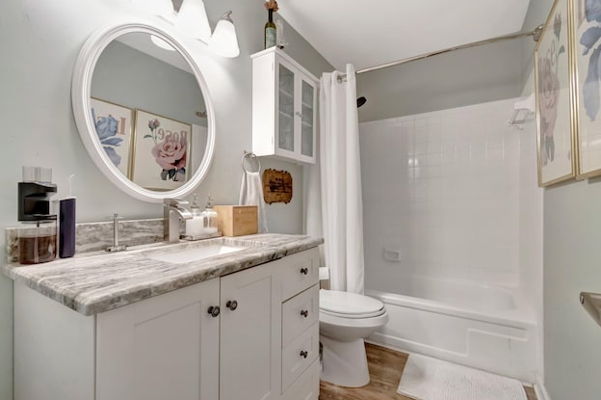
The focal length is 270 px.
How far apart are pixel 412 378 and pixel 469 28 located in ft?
8.62

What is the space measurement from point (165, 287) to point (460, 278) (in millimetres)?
2665

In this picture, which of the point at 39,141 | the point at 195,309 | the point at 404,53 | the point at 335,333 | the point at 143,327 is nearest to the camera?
the point at 143,327

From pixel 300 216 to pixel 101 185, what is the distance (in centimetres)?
154

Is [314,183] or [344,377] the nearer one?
[344,377]

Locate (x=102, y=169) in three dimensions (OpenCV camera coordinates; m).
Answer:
(-0.75, -0.12, 1.05)

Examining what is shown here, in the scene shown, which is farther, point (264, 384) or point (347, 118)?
point (347, 118)

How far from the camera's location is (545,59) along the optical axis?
56.5 inches

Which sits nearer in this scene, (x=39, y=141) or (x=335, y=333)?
(x=39, y=141)

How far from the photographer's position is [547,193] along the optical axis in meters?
1.53

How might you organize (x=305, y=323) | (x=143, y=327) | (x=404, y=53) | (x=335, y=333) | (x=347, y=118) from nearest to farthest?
(x=143, y=327) < (x=305, y=323) < (x=335, y=333) < (x=347, y=118) < (x=404, y=53)

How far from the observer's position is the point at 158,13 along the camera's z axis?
3.95ft

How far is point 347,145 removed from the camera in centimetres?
209

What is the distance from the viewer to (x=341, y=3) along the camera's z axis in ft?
6.27

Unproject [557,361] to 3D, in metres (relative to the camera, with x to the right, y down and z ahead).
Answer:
(1.23, 0.78, 1.31)

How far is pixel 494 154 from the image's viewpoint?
2417 mm

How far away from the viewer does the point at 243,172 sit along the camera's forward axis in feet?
5.65

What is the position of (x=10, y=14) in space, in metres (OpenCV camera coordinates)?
(-0.90, -0.58, 0.86)

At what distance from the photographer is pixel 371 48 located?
2.51m

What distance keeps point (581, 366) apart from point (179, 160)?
188 cm

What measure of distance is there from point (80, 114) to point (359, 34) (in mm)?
2111

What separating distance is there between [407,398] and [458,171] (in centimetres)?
195

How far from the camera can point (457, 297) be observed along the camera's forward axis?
2.49 m
